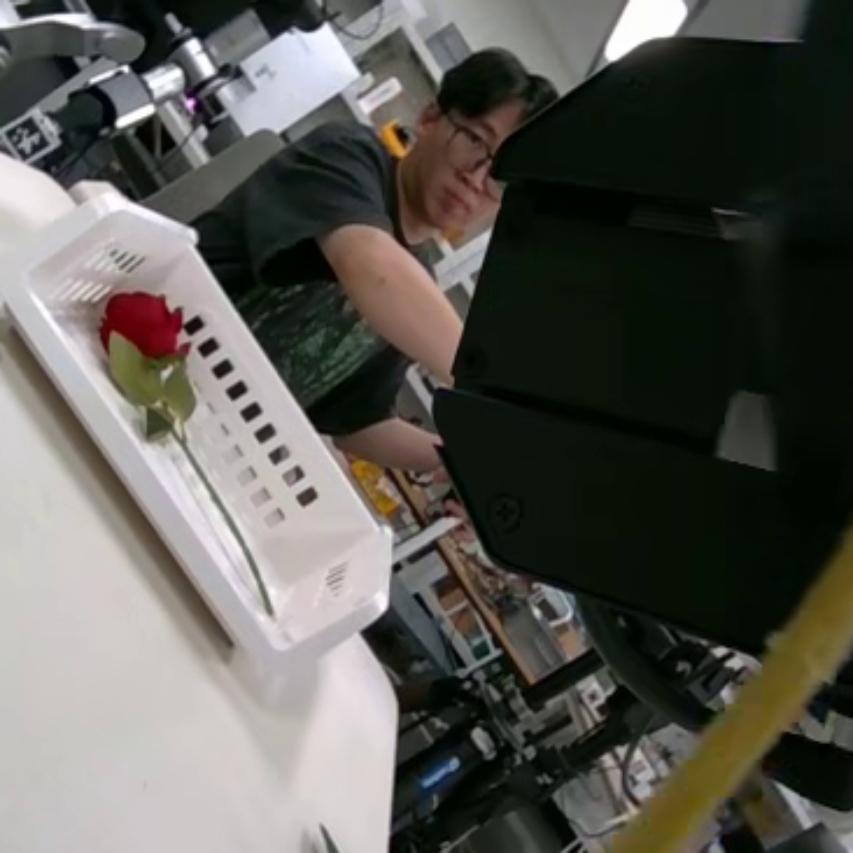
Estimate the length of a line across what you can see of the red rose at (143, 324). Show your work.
True size ≈ 6.8 cm
Edges: (103, 316), (180, 332)
Size in pixels = √((180 - 103)² + (332 - 316)²) = 79 px
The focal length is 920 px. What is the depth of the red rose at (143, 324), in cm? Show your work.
Distance from the camera = focal length × true size / size in pixels = 920 × 6.8 / 79 = 79.2 cm
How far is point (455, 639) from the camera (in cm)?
530.5
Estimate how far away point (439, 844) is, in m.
1.18
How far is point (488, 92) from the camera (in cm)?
117.8
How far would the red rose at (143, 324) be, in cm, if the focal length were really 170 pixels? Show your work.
Distance from the camera = focal length × true size / size in pixels = 170 × 6.8 / 79 = 14.6 cm
